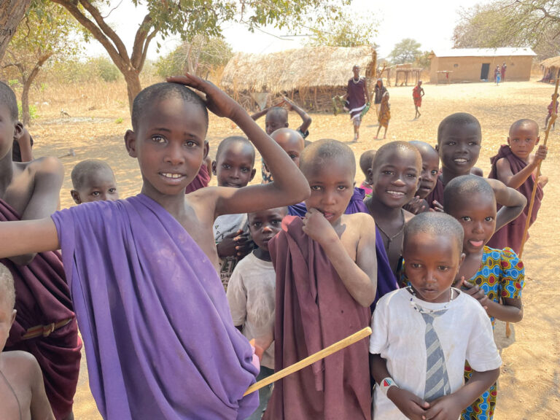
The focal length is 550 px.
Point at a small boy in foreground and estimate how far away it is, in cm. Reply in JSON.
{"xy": [323, 293], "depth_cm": 167.6}
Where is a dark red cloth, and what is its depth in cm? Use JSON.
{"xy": [526, 189], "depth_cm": 288.7}
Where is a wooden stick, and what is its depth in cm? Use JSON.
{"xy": [536, 185], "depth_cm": 265.8}
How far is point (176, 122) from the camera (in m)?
1.410
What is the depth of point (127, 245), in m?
1.372
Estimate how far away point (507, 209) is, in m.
2.211
